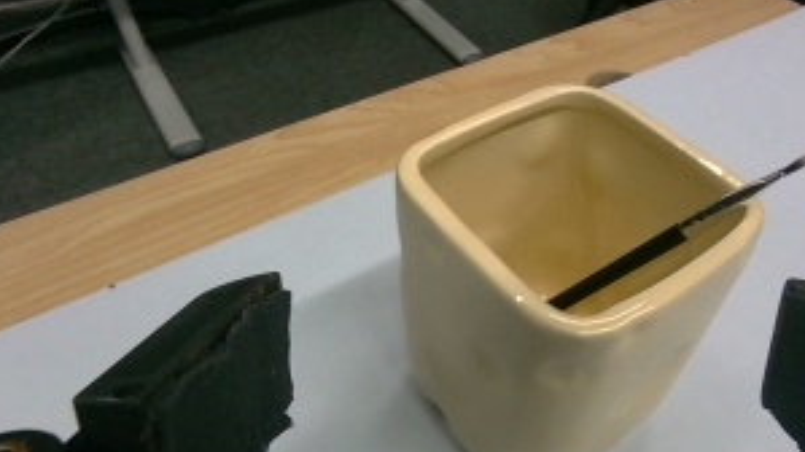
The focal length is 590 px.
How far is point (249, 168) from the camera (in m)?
0.357
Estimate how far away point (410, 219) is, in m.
0.163
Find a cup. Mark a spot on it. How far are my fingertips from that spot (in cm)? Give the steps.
Where the fingertips would meet: pixel (523, 327), depth: about 11.4 cm
Cup: pixel (555, 178), depth: about 21.5 cm
Ahead = object depth - fingertip depth = 21.5 - 11.4 = 10.1 cm
Right of the fingertips: about 2.1 cm
Down from the fingertips: about -4.8 cm
Straight-line distance = sqrt(ahead^2 + right^2 + down^2) = sqrt(10.1^2 + 2.1^2 + (-4.8)^2) = 11.4 cm
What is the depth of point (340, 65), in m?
1.534
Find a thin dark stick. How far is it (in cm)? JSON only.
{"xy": [634, 259], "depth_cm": 17.5}
